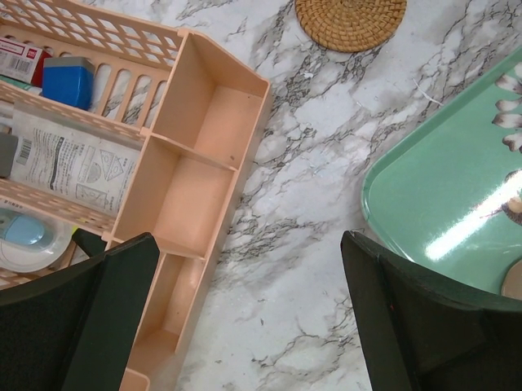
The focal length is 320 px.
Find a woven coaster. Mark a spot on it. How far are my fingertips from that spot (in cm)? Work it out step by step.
Where the fingertips would meet: at (248, 239), depth ~ 14.9 cm
Woven coaster: at (341, 24), depth ~ 31.1 cm
Ahead = object depth - fingertip depth = 31.1 - 14.9 = 16.2 cm
Right of the fingertips ~ 8.3 cm
Down from the fingertips ~ -19.0 cm
Straight-line distance = sqrt(ahead**2 + right**2 + down**2) = sqrt(16.2**2 + 8.3**2 + (-19.0)**2) = 26.3 cm
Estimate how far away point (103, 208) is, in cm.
30.8
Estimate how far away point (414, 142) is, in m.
0.293
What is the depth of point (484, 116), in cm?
29.0
